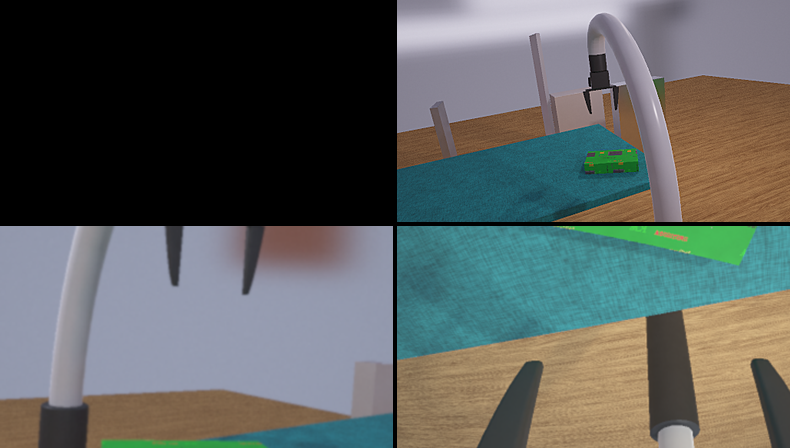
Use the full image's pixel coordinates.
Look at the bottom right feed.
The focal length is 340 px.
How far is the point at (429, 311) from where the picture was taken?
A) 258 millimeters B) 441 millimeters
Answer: B) 441 millimeters
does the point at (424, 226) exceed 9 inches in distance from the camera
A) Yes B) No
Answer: A) Yes
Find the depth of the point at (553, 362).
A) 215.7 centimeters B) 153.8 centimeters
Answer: B) 153.8 centimeters
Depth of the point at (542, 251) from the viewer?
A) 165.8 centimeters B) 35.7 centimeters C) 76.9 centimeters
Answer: B) 35.7 centimeters
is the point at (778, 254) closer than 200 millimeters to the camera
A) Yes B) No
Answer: B) No
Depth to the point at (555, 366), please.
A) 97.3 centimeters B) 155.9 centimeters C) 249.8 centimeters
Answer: B) 155.9 centimeters
